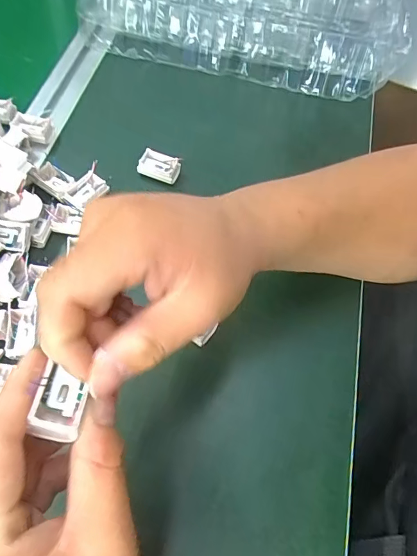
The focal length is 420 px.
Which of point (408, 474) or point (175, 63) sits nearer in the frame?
point (408, 474)

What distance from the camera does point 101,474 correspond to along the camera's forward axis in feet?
0.553

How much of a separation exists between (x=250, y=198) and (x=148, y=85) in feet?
1.023

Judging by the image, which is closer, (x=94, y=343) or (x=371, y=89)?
(x=94, y=343)

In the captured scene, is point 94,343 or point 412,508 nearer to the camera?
point 94,343

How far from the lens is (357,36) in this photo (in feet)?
1.419

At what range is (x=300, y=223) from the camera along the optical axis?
0.243m

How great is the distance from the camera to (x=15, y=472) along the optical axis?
6.01 inches

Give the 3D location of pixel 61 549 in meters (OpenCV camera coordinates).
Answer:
(-0.052, 0.097, 0.150)

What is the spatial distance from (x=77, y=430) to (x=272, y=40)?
1.364 feet

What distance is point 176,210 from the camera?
0.185 meters

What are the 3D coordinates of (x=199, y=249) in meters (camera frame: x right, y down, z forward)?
(-0.004, -0.013, 0.185)

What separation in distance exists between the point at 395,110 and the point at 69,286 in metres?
1.226

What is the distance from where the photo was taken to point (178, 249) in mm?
179

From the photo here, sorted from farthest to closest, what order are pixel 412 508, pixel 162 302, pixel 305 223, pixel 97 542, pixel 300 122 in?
pixel 300 122 → pixel 412 508 → pixel 305 223 → pixel 162 302 → pixel 97 542

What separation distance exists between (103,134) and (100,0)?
146 millimetres

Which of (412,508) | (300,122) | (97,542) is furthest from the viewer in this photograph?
(300,122)

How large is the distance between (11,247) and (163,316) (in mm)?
190

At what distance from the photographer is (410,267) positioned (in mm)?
316

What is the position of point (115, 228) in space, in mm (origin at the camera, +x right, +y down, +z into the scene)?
(-39, -21, 175)

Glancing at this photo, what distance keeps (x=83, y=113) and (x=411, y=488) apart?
510 millimetres

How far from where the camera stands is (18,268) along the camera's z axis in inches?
12.56

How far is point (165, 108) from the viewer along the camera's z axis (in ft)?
1.627
